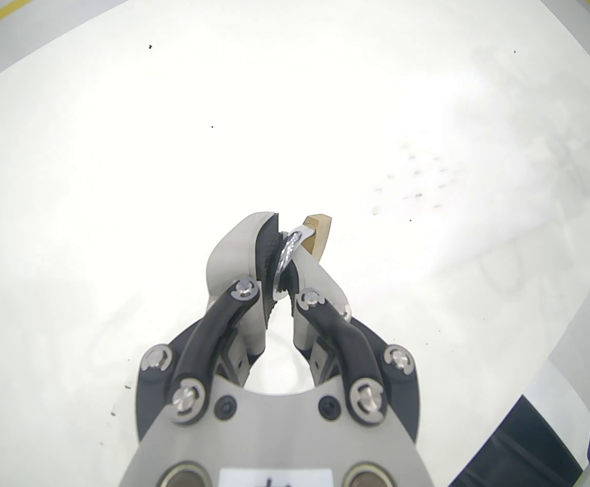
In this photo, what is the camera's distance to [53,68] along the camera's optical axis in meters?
0.21

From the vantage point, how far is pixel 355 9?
0.927 ft

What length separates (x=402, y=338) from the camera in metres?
0.23

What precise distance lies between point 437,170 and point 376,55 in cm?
15.1

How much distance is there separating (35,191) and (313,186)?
25.5cm

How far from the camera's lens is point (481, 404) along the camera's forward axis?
0.779 feet

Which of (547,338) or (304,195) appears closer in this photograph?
(304,195)

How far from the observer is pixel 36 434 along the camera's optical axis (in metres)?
0.17

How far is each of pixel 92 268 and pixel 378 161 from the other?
0.934 feet

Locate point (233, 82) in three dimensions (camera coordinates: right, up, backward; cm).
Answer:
(-6.3, 16.5, -24.2)

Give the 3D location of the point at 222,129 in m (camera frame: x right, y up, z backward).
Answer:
(-0.070, 0.111, -0.233)

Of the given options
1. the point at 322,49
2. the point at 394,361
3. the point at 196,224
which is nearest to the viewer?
the point at 394,361

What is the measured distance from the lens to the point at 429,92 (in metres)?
0.28

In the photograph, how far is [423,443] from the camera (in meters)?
0.22

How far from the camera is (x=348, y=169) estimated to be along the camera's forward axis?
0.809 ft

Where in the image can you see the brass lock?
(320, 232)

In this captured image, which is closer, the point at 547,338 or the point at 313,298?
the point at 313,298

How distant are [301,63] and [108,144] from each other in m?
0.21
